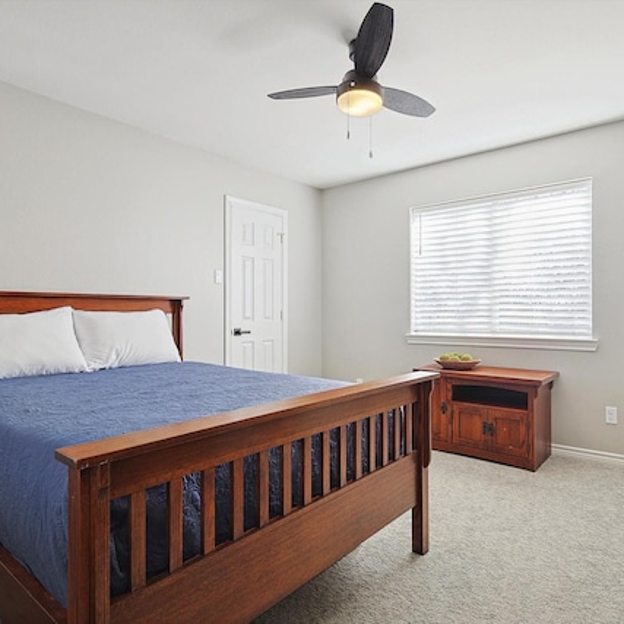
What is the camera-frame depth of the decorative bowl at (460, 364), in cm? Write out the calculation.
Opposite edges: (435, 363), (479, 363)
Physical size parallel to the image plane: about 34.5 cm
Size in the image = 479 - 435 = 44 px
Focal length: about 450 px
Distance from the camera = focal length * physical size / size in the image = 450 * 34.5 / 44 = 352.8 cm
